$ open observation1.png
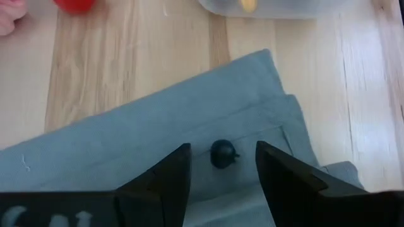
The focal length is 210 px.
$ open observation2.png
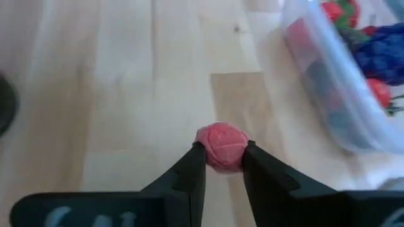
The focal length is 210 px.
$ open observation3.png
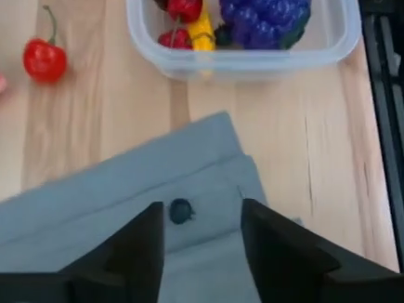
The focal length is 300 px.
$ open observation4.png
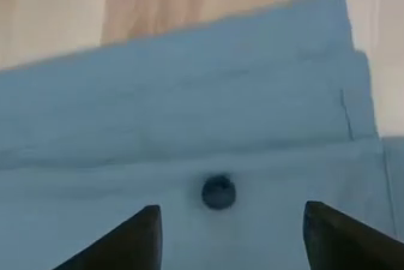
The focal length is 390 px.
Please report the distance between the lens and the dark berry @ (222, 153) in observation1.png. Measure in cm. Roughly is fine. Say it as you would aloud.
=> eleven centimetres
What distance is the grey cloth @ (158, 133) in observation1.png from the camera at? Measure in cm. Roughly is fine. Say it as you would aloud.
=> eleven centimetres
